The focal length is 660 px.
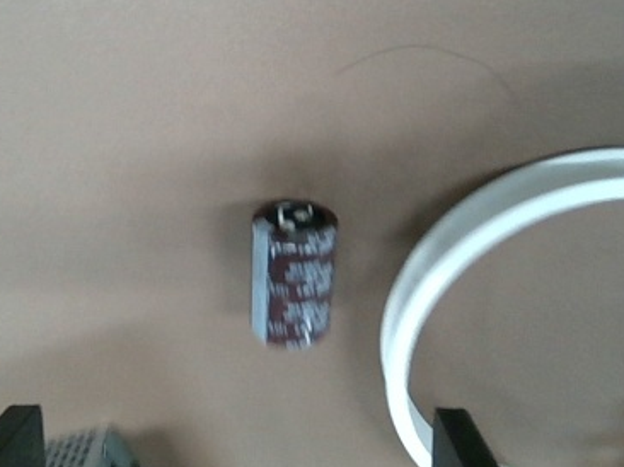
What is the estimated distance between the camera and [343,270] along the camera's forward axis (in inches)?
10.21

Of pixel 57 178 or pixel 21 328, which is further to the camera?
pixel 21 328

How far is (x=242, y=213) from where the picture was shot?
24.8 centimetres

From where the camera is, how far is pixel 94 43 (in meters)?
0.217

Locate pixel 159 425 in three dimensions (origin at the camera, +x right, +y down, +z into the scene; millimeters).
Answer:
(-68, 85, 295)

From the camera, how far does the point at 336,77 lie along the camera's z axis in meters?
0.224

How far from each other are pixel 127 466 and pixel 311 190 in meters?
0.141

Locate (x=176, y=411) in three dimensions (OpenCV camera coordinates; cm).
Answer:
(-6.0, 7.8, 29.1)

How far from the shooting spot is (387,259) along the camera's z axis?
0.846 feet

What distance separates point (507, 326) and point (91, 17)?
0.196 meters

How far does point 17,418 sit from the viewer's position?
0.140 meters

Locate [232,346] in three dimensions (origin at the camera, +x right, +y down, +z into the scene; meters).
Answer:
(-0.033, 0.047, 0.276)

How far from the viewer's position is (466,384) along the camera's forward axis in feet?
0.938

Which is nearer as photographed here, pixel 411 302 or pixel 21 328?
pixel 411 302

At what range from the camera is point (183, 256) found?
25.6 cm

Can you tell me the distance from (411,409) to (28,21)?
205 mm

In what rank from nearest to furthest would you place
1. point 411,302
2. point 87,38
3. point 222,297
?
point 87,38 → point 411,302 → point 222,297

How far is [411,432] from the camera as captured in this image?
0.266 m

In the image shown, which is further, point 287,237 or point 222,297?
point 222,297

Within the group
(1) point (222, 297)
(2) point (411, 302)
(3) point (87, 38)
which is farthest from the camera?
(1) point (222, 297)

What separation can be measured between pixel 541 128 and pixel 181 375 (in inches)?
6.85

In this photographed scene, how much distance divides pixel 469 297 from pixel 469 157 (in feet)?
0.194

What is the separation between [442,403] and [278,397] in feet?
0.231
